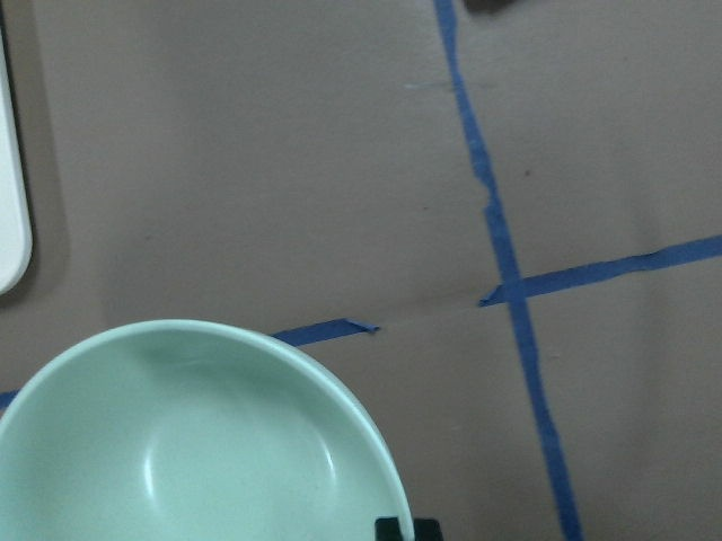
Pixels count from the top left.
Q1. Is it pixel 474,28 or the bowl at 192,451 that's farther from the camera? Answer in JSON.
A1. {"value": "pixel 474,28"}

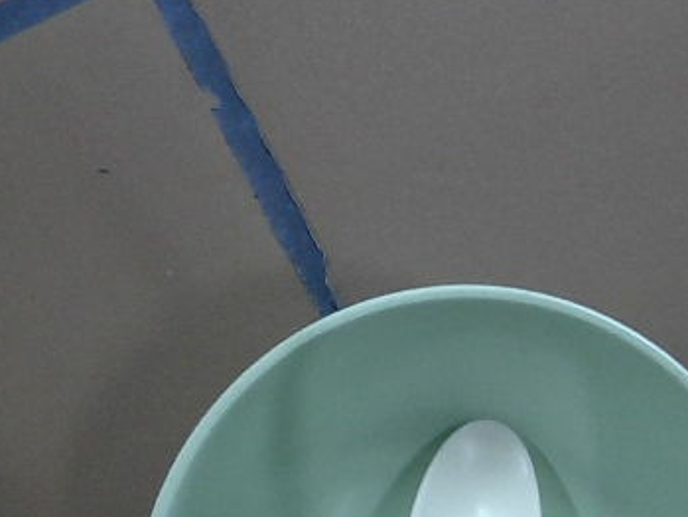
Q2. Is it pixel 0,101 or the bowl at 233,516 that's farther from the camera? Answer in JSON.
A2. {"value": "pixel 0,101"}

